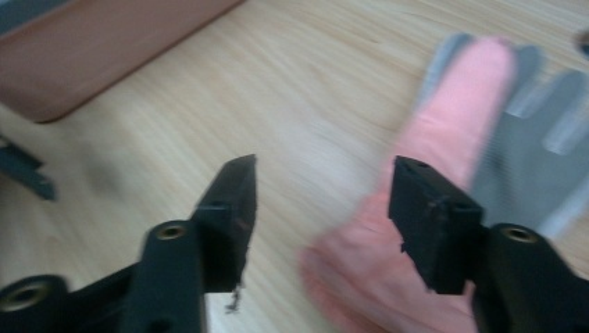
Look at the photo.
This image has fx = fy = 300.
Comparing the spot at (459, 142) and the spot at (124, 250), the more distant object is the spot at (124, 250).
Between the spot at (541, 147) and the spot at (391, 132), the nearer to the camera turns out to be the spot at (541, 147).
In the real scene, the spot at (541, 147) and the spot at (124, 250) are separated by 24.8 cm, point to point.
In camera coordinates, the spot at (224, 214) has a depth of 7.1 cm.
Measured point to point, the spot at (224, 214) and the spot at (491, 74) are 15.2 cm apart.
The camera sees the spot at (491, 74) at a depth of 15.1 cm.
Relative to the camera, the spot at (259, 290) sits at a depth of 16.9 cm.
